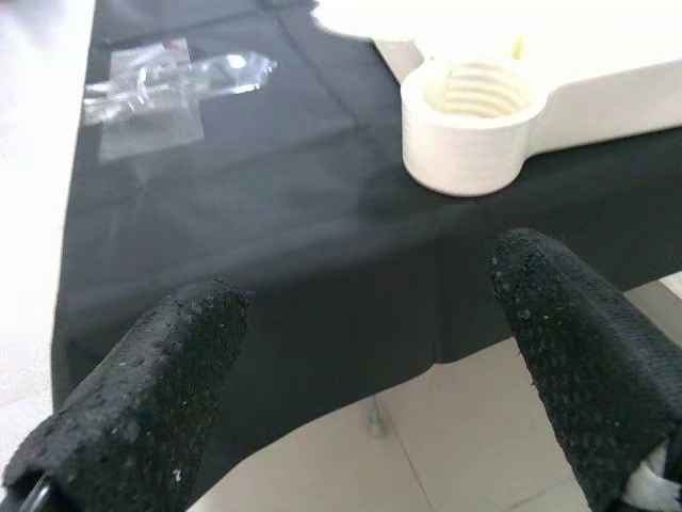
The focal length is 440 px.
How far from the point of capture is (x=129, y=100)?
34.0cm

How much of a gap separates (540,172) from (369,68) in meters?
0.167

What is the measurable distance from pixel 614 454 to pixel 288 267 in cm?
17.0

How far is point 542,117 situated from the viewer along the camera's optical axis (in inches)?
8.66

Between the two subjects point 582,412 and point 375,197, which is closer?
point 582,412

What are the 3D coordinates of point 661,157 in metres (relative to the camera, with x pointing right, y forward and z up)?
(0.174, 0.240, 0.054)

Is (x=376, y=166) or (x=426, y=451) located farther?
(x=426, y=451)

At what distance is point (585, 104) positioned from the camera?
8.54 inches

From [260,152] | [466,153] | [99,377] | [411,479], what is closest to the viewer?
[99,377]

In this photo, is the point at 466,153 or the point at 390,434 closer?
the point at 466,153

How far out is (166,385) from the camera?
0.064 m

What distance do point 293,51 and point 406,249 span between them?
0.762 ft

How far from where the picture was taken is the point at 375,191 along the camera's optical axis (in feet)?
0.791

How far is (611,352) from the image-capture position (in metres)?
0.062

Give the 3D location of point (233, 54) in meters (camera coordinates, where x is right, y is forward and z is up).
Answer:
(-0.096, 0.372, 0.171)

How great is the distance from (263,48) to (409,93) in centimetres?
21.0

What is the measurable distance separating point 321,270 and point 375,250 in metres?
0.030

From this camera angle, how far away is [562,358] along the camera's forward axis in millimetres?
73

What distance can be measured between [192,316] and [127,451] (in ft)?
0.085

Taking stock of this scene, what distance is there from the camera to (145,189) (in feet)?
0.866

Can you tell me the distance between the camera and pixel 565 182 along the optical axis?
0.232 m

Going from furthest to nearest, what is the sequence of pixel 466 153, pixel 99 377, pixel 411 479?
pixel 411 479 → pixel 466 153 → pixel 99 377

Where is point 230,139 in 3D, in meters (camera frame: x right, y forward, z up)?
(-0.077, 0.292, 0.077)
